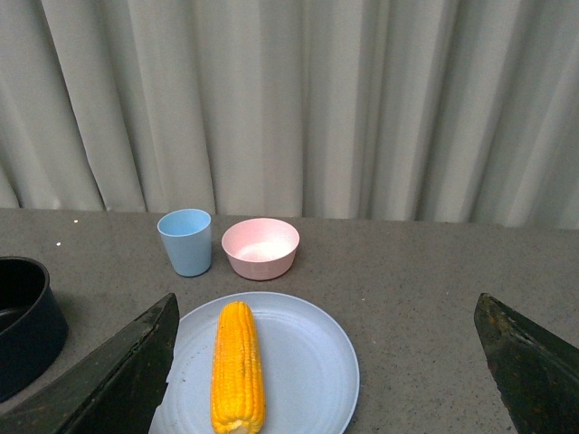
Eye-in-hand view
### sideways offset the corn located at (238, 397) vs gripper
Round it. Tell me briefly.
Just about 6 cm to the left.

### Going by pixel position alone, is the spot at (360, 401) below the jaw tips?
Yes.

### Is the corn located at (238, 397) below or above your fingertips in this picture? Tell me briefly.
The corn located at (238, 397) appears below the fingertips in the picture.

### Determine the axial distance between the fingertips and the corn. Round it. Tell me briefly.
It's 13 cm.

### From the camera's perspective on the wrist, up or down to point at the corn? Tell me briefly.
Head down to aim at the corn.

